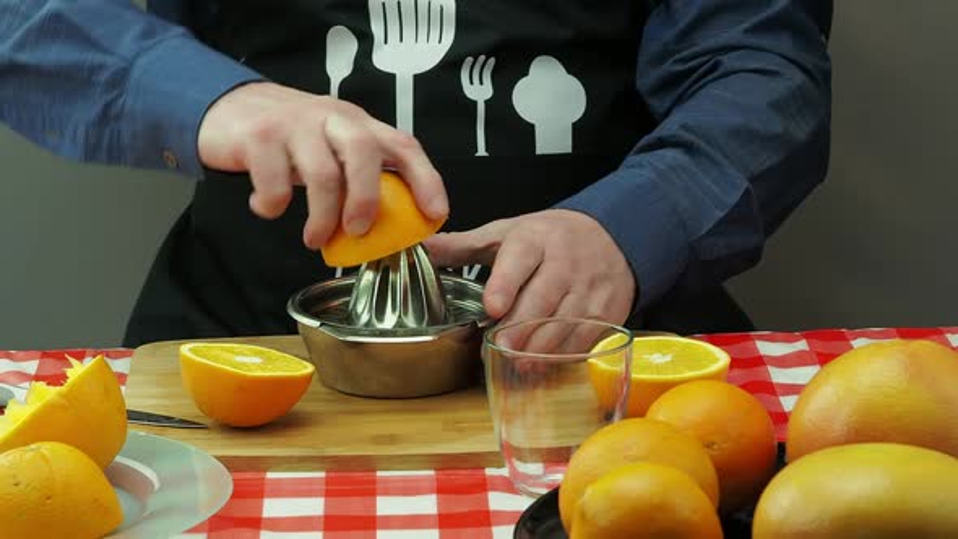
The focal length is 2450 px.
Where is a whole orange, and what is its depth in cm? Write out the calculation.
Position in the image: (724, 435)
Endpoints: (684, 383), (763, 486)
Apparent size = √((763 - 684)² + (486 - 383)²) = 130 px
True size ≈ 6.3 cm
Distance = focal length × true size / apparent size = 2450 × 6.3 / 130 = 118.7 cm
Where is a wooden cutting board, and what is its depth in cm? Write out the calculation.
Position in the image: (322, 424)
Endpoints: (127, 398), (494, 444)
Apparent size = √((494 - 127)² + (444 - 398)²) = 370 px
True size ≈ 22.3 cm
Distance = focal length × true size / apparent size = 2450 × 22.3 / 370 = 147.7 cm
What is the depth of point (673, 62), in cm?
183.1
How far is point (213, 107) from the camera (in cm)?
159.4
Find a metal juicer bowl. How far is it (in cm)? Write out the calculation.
Position in the image: (392, 344)
Endpoints: (299, 333), (479, 349)
Apparent size = √((479 - 299)² + (349 - 333)²) = 181 px
True size ≈ 11.4 cm
Distance = focal length × true size / apparent size = 2450 × 11.4 / 181 = 154.3 cm
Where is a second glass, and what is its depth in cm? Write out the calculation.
Position in the image: (552, 392)
Endpoints: (513, 482), (586, 319)
Apparent size = √((586 - 513)² + (482 - 319)²) = 179 px
True size ≈ 9.7 cm
Distance = focal length × true size / apparent size = 2450 × 9.7 / 179 = 132.8 cm
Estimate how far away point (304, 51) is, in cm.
179.1
